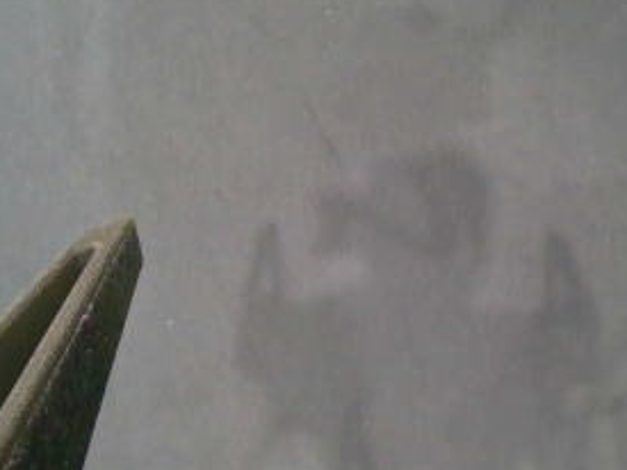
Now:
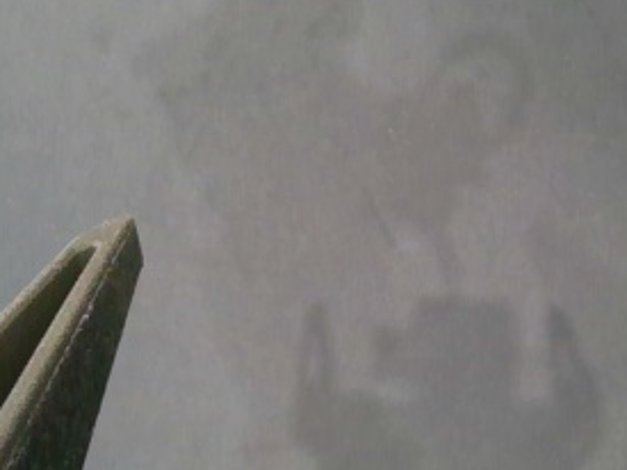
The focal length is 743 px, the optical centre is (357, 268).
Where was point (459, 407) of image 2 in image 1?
[418, 345]
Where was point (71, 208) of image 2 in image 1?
out of view
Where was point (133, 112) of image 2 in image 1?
out of view
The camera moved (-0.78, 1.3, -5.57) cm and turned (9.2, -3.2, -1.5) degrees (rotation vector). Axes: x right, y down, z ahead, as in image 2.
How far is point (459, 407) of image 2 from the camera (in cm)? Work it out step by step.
Match in image 1: (418, 345)
Lens distortion: small
With the camera's turn undone = (418, 345) rotated by (-9.2, 3.2, 1.5) degrees = (459, 472)
Parallax in y = 472 - 407 = 65 px
Pixels from centre = 472 - 268 = 204 px
Depth = (focal length * move down - pixels from centre * move ahead) / parallax = (743 * 1.3 - 204 * (-5.57)) / 65 = (965.9 - (-1136.28)) / 65 = 2102.18 / 65 = 32.3 cm
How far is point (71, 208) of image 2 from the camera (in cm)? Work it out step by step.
Match in image 1: out of view, so can't triangulate
Depth by eye ≈ 33.9 cm
